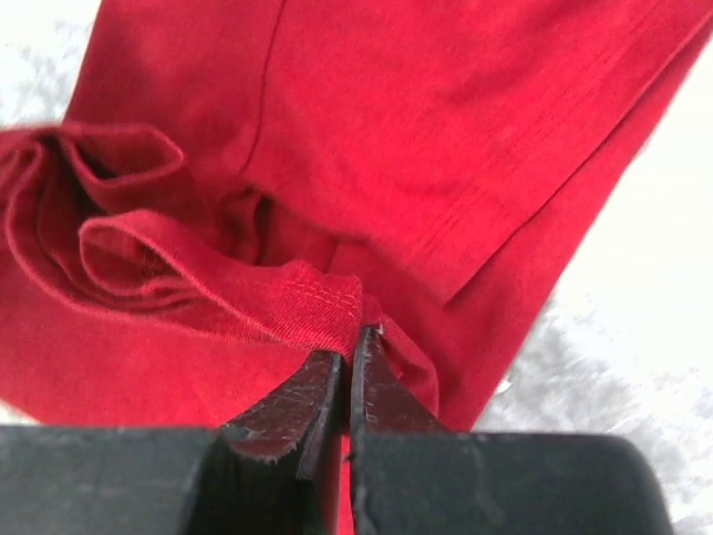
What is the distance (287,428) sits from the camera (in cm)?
7.7

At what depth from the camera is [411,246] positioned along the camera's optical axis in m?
0.203

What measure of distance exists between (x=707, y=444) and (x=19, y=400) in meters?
0.320

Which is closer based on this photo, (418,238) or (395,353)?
(395,353)

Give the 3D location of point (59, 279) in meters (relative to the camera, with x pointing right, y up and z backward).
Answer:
(-0.094, -0.004, -0.162)

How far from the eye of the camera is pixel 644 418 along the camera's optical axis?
20.3cm

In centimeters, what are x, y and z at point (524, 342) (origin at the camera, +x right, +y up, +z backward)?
(7.2, -3.2, -21.2)

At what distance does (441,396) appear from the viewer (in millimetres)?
216

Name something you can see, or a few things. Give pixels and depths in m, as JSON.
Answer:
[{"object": "stitched hem", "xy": [296, 308], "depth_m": 0.135}]

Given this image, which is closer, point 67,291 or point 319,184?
point 67,291

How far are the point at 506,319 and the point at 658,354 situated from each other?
0.062 m

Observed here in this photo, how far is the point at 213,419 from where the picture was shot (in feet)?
0.732

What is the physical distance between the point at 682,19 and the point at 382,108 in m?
0.115

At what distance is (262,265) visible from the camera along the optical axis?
229 mm

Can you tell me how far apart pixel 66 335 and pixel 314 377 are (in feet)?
0.633

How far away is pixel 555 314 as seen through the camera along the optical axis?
0.682ft

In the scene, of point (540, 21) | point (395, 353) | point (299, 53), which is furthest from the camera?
point (299, 53)

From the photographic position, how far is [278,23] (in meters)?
0.217
